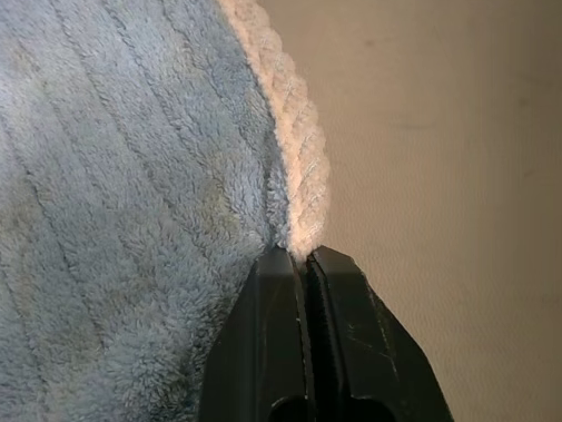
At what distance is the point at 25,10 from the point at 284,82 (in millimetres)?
73

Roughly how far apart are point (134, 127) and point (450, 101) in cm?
9.1

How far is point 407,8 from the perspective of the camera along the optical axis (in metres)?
0.147

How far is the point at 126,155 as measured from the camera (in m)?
0.103

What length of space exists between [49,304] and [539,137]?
0.135 meters

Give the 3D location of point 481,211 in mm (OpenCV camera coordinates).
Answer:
(53, 0, 119)

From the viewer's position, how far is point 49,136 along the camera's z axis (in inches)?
4.08

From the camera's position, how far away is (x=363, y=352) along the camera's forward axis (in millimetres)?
65

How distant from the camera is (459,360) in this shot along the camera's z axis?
0.103 m

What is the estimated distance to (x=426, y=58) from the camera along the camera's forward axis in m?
0.139

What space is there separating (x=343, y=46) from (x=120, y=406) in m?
0.113

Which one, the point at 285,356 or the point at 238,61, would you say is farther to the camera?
the point at 238,61

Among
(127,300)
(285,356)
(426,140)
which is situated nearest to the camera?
(285,356)

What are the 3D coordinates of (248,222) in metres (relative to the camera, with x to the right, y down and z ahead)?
(-0.007, 0.002, 0.097)

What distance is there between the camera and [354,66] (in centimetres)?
13.2

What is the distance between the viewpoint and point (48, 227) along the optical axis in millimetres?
96

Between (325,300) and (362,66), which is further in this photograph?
(362,66)

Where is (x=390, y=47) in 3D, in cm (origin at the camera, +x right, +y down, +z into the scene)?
(3.4, -5.1, 13.9)

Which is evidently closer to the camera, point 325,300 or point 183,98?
point 325,300

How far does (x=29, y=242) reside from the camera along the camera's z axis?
9.5cm

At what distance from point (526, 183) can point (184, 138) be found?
3.64 inches

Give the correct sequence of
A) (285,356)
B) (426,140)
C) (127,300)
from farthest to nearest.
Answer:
(426,140) > (127,300) > (285,356)

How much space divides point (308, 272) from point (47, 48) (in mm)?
89
